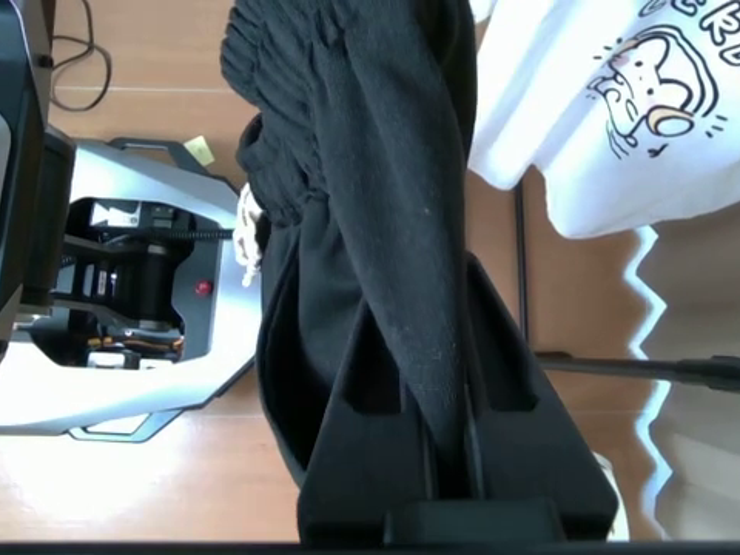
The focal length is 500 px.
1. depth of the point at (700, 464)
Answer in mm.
1034
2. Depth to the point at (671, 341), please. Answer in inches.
44.4
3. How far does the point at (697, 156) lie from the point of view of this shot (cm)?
55.7
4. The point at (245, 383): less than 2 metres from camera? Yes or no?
yes
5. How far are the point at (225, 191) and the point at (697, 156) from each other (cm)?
82.4
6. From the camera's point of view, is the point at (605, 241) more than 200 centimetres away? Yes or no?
no
